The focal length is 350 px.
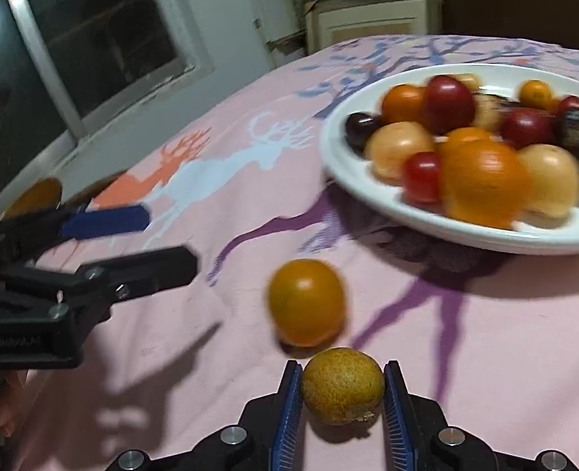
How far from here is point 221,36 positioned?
4.247 feet

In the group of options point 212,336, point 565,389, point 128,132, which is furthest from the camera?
point 128,132

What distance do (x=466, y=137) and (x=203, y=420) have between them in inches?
8.00

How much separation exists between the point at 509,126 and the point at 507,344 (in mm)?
133

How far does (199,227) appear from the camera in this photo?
263mm

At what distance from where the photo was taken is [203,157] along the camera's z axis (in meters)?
0.36

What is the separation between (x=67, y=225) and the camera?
0.595ft

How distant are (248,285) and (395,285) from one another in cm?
8.4

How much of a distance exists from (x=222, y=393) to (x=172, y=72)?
1460mm

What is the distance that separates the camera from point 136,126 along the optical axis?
3.959 feet

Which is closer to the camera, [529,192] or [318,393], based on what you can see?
[318,393]

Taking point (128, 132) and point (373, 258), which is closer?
point (373, 258)

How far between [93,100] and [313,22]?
102.0 centimetres

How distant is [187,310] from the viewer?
202 millimetres

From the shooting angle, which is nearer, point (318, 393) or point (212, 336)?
point (318, 393)

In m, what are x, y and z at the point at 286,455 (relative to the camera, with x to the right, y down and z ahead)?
(-0.002, 0.054, 0.074)

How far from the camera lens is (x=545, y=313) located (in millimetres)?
121

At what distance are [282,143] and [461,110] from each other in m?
0.19

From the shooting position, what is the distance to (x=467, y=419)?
0.10m

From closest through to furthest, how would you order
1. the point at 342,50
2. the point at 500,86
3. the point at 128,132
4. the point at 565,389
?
the point at 565,389
the point at 500,86
the point at 342,50
the point at 128,132

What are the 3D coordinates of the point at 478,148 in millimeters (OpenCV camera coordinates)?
(85, -44, 140)

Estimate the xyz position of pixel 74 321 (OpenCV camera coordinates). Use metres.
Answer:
(-0.069, 0.024, 0.091)

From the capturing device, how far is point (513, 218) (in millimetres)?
134
